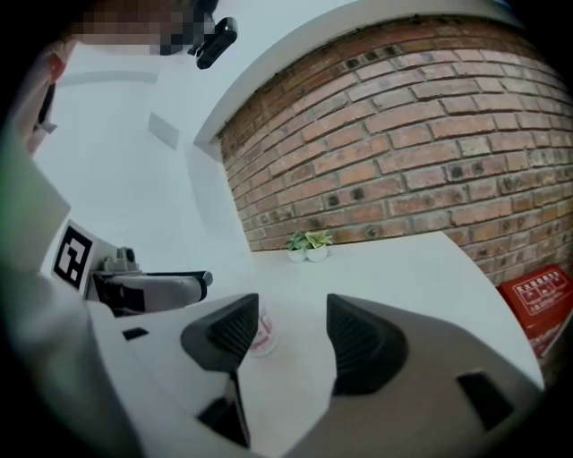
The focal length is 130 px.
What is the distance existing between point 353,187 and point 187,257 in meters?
0.741

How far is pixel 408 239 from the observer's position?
0.966ft

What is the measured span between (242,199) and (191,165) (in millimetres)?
315

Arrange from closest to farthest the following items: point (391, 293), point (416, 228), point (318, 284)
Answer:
point (391, 293) → point (318, 284) → point (416, 228)

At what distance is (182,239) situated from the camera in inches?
22.44

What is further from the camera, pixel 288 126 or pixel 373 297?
pixel 288 126

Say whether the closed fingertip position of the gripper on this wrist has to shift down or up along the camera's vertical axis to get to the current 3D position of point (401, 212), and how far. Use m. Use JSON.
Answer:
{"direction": "up", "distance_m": 0.097}

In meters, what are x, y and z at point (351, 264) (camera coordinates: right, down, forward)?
(0.143, 0.084, 0.296)

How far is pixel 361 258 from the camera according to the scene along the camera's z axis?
30.6 centimetres

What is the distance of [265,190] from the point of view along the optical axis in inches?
21.68

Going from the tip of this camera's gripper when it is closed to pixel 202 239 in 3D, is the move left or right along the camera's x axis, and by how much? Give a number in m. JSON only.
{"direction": "left", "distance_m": 0.399}

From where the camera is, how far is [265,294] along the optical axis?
0.940 ft

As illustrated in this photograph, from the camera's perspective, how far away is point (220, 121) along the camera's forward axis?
49.1 centimetres

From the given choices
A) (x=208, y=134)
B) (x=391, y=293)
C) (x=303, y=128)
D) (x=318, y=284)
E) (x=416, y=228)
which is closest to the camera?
(x=391, y=293)

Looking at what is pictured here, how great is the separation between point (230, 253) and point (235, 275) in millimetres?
237

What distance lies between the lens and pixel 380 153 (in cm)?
29.6

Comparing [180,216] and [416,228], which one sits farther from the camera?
[180,216]

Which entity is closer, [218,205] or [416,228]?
[416,228]

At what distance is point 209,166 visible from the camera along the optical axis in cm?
61.4

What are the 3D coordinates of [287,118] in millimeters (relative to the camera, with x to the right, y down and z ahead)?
(-10, -395, 407)

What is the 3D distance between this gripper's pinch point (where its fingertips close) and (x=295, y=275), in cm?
23.7

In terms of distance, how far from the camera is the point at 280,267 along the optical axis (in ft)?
1.346

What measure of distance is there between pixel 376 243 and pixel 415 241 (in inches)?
4.18

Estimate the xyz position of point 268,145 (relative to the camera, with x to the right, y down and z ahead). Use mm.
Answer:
(-89, -331, 483)

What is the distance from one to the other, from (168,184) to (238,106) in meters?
0.535

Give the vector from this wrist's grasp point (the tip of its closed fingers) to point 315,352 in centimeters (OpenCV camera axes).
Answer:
(3.7, 9.6, 2.0)

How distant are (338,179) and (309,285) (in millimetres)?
310
